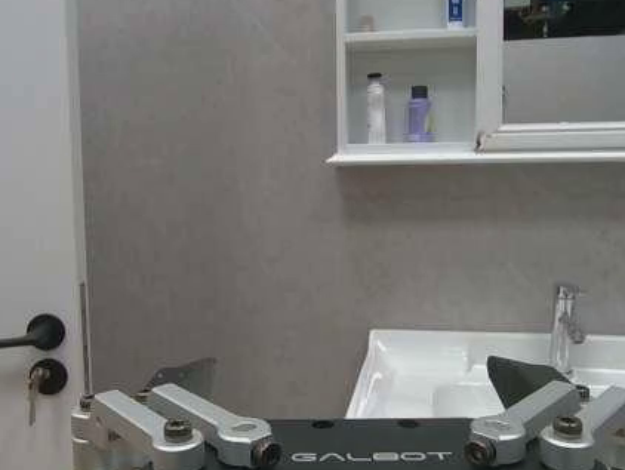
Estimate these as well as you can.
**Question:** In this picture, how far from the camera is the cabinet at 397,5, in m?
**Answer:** Estimated at 1.246 m.

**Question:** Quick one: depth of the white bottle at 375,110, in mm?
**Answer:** Estimated at 1211 mm.

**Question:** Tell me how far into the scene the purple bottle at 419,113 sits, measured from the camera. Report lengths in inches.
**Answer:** Looks like 47.6 in.

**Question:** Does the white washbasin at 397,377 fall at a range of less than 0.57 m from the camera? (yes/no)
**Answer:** no

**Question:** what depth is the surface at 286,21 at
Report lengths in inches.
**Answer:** The depth is 51.2 in.

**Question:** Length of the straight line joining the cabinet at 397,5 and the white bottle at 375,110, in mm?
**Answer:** 244 mm

